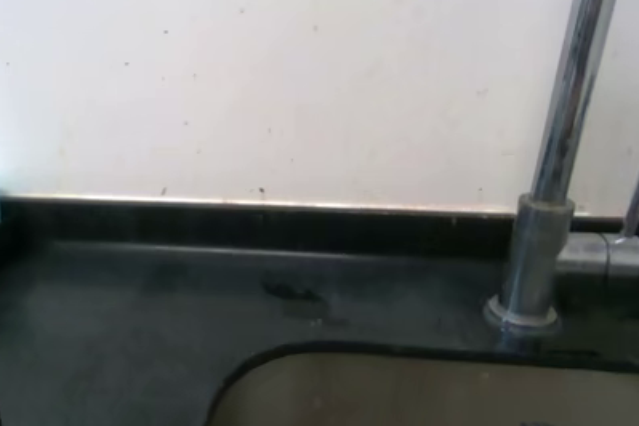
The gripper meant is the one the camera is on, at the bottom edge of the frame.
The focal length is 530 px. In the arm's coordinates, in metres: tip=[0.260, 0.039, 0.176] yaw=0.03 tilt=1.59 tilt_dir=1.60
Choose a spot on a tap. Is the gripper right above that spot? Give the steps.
Tap: pixel (554, 168)
Where the gripper would land: below the image
Offset right in the image ~ 0.198 m
Offset up in the image ~ 0.275 m
Image right, in the arm's axes = (cos(yaw), sin(yaw)) = (cos(0.03), sin(0.03)) = (1.000, 0.030)
Image up, in the arm's axes = (-sin(yaw), cos(yaw)) = (-0.030, 1.000)
Move = offset right * image right + offset up * image up = 0.198 * (1.000, 0.030) + 0.275 * (-0.030, 1.000) = (0.190, 0.281) m
Goal = tip + move = (0.260, 0.039) + (0.190, 0.281) = (0.450, 0.320) m
Distance to move = sqrt(0.190**2 + 0.281**2) = 0.339 m
Lined up (within 0.02 m)? 0.339 >= 0.02, so no
